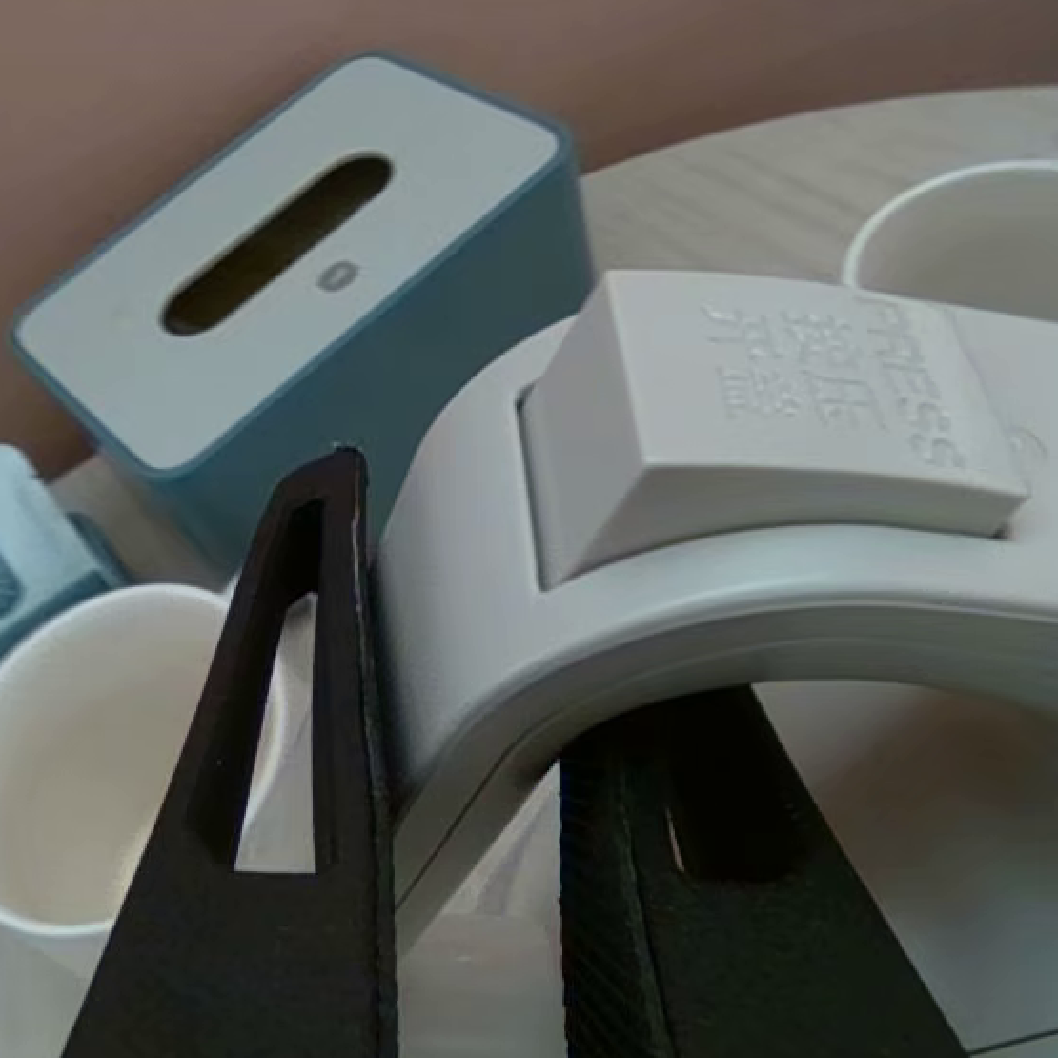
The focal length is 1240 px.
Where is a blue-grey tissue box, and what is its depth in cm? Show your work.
Location: (277, 321)
Endpoints: (132, 480), (536, 116)
Size in pixels = √((536 − 132)² + (480 − 116)²) = 544 px
Physical size ≈ 17.7 cm
Distance from the camera = focal length × physical size ÷ size in pixels = 1240 × 17.7 ÷ 544 = 40.3 cm
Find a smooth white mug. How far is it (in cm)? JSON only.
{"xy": [73, 721], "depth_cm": 33.4}
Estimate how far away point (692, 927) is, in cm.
8.1
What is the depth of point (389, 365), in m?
0.392
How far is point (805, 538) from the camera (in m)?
0.082
